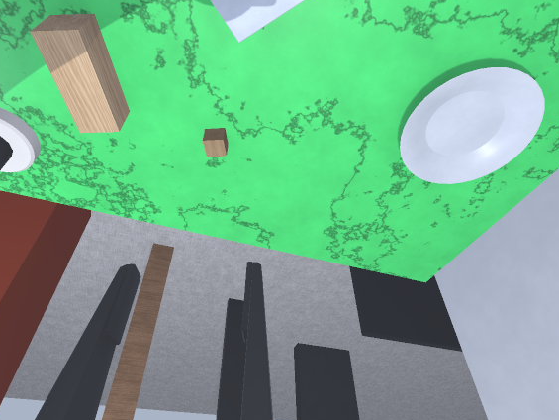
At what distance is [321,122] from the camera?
451mm

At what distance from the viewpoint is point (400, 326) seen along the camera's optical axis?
164.0 cm

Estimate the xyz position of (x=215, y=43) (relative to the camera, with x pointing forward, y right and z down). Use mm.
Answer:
(380, -67, -175)

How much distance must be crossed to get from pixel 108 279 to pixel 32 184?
1894 millimetres

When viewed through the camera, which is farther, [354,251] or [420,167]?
[354,251]

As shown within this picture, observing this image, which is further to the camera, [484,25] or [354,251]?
[354,251]

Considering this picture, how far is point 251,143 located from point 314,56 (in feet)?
0.443

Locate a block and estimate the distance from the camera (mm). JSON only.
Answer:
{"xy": [82, 70], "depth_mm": 357}

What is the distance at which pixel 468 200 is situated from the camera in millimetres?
554

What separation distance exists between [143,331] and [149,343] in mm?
62

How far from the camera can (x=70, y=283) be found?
7.390 feet

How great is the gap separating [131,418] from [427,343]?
126.7 centimetres

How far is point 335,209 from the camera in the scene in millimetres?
564

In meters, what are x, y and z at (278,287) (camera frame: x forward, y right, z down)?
(2.323, -0.004, 0.490)

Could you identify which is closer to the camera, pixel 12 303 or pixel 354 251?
pixel 354 251

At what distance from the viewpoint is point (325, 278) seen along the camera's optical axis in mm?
2259

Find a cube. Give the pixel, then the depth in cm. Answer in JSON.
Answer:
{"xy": [215, 142], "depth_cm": 44.0}

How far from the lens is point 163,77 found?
1.336 feet

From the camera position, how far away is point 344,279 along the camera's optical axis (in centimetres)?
227.0

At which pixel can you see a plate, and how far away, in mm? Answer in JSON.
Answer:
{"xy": [472, 125], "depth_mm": 452}
